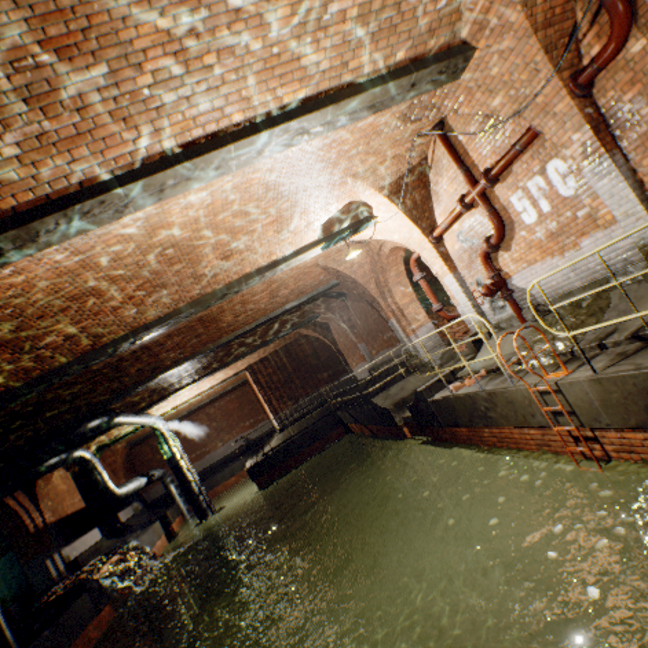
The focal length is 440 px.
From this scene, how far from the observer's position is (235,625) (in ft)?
59.6

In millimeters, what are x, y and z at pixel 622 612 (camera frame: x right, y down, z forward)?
(4976, 4798, 7046)

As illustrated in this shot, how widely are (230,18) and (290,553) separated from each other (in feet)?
68.5

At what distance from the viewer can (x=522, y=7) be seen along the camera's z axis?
16.6 ft

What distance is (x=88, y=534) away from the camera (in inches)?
786

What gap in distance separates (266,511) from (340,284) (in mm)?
20380

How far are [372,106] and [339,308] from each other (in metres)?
14.3

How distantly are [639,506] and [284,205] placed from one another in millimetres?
7191

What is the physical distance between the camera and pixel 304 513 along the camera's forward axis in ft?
68.1

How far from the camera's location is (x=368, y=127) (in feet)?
22.5

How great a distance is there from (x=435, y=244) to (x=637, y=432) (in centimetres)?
657

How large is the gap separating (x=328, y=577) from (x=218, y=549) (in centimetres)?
669

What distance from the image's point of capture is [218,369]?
19028 mm

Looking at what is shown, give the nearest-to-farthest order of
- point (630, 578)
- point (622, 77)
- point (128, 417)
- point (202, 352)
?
point (622, 77) < point (630, 578) < point (202, 352) < point (128, 417)

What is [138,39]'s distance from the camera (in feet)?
11.9

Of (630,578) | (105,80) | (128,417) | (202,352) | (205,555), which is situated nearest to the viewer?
(105,80)

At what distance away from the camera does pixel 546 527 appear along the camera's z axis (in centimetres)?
800

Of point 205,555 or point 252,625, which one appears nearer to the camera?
point 252,625

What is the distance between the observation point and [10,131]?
3746 mm

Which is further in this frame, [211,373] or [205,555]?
[205,555]

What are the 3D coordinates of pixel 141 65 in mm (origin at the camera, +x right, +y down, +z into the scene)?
(-1539, -2199, 3829)

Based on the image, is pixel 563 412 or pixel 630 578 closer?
pixel 563 412

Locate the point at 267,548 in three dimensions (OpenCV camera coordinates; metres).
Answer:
(-3.17, 13.01, 25.93)
